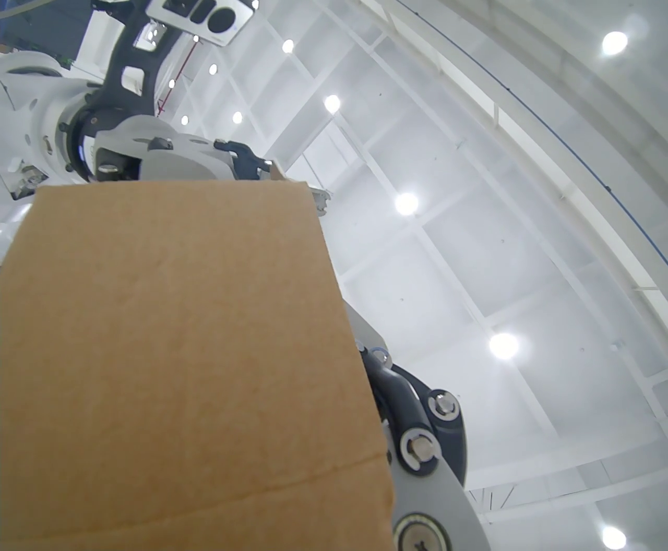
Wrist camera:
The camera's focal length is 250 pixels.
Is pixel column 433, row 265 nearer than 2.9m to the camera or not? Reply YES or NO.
NO.

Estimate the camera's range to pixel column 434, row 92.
4.67m.

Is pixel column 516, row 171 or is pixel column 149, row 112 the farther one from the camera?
Pixel column 516, row 171.

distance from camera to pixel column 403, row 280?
5.78m.

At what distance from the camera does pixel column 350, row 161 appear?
5.86m.

